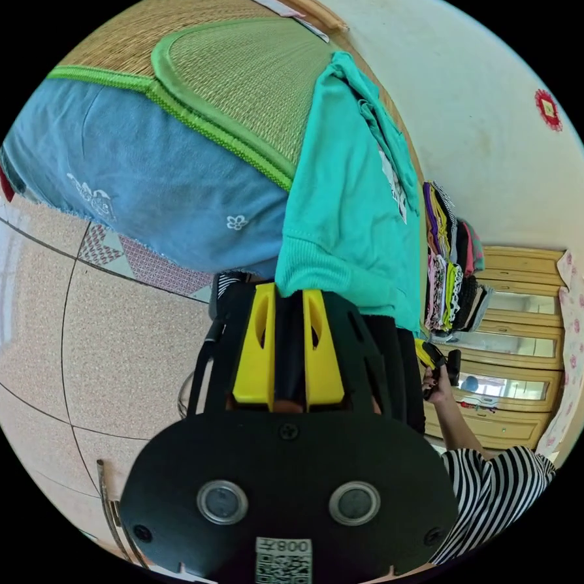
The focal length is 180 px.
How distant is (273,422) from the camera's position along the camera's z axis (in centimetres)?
4.9

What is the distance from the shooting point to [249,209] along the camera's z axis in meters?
0.225

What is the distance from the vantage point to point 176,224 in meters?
0.271

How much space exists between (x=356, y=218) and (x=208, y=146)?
236mm

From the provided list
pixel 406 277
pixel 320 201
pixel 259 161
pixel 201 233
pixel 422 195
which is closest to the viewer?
pixel 259 161

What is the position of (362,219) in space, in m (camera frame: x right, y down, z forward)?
(0.121, -0.123, 0.288)

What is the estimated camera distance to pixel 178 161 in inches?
5.78

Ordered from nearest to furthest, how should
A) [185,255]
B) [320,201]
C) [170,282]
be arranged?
1. [320,201]
2. [185,255]
3. [170,282]

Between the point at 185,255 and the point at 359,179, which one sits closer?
the point at 359,179

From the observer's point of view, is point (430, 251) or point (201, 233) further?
point (430, 251)

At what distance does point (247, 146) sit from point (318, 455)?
23.4 cm

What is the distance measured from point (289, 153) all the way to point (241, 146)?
0.065m

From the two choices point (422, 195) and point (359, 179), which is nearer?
point (359, 179)

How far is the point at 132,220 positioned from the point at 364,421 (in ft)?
1.448

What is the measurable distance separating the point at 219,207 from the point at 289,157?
0.358ft

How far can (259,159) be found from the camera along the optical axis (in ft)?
0.539

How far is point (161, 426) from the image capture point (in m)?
0.697

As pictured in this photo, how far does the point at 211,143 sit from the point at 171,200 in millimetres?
116

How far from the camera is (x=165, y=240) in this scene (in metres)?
0.328

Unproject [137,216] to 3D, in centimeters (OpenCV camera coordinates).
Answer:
(-28.6, -14.1, 25.1)

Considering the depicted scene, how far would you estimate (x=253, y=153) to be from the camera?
0.158m

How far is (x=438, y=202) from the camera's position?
104.8cm

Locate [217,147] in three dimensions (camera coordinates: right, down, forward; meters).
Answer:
(-0.076, -0.148, 0.145)
